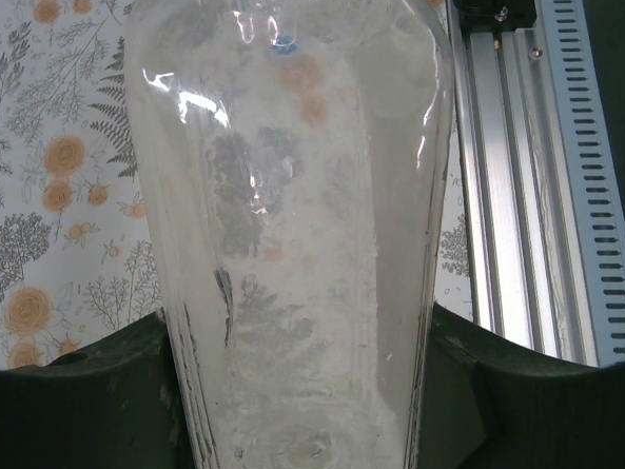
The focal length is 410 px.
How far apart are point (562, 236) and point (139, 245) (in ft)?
1.198

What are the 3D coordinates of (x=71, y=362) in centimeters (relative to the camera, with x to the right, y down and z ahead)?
(-4.4, 2.3, 7.3)

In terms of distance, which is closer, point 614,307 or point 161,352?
point 161,352

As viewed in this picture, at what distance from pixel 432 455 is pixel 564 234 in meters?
0.328

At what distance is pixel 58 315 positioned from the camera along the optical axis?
0.349 m

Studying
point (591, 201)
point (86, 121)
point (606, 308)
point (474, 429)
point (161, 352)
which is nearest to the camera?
point (474, 429)

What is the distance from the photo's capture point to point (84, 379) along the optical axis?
0.182 ft

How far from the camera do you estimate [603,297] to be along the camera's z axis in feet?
1.106

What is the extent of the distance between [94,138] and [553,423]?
433mm

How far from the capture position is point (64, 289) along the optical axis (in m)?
0.354

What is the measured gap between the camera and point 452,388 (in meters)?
0.073

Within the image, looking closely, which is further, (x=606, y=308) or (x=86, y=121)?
(x=86, y=121)

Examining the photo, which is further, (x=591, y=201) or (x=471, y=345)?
(x=591, y=201)

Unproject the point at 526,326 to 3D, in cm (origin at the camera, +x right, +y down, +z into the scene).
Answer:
(17.2, 7.4, 33.4)

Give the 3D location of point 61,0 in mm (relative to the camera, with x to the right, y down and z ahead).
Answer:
(-271, -253, 434)

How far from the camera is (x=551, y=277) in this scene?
343mm

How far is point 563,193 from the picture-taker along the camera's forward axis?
14.19 inches

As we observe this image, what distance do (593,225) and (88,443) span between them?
0.401 meters

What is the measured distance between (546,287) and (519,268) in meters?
0.026

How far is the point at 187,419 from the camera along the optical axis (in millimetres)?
97

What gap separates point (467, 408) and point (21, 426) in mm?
62

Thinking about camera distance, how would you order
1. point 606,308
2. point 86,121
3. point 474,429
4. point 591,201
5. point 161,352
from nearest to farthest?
point 474,429 < point 161,352 < point 606,308 < point 591,201 < point 86,121

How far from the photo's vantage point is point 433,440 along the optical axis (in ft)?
0.279
